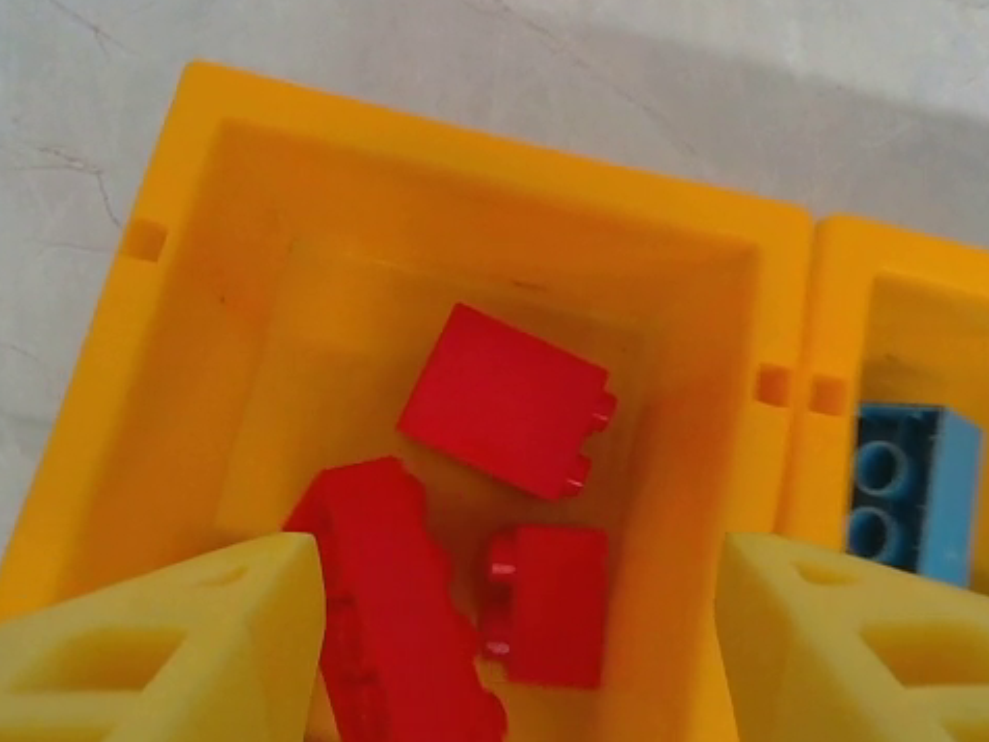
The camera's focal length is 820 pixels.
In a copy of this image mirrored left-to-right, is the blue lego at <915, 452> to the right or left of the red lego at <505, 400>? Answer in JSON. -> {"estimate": "left"}
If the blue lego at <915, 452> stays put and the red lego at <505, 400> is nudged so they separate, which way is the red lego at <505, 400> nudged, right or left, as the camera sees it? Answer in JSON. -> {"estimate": "left"}
